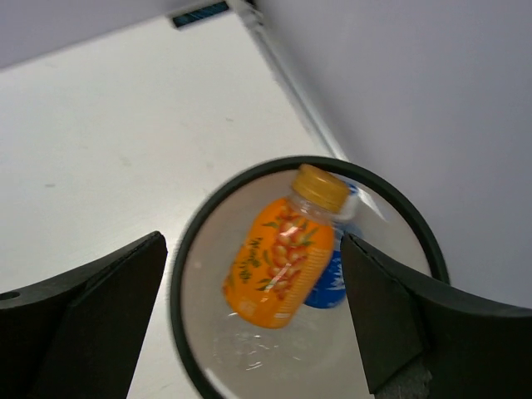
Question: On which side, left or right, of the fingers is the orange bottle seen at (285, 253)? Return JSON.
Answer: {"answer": "right"}

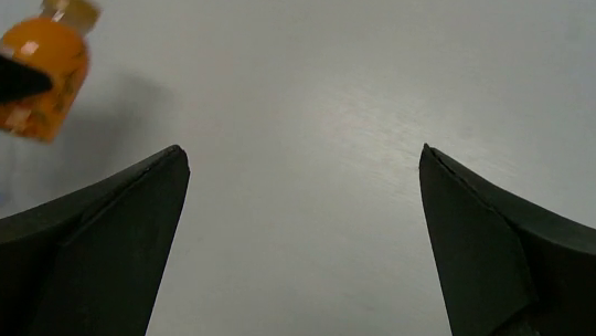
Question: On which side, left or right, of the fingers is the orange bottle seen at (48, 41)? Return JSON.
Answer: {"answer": "left"}

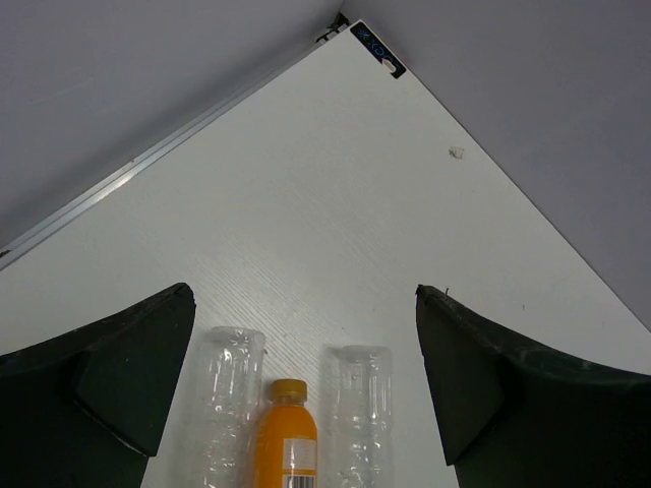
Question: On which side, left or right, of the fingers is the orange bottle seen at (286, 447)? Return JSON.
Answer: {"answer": "left"}

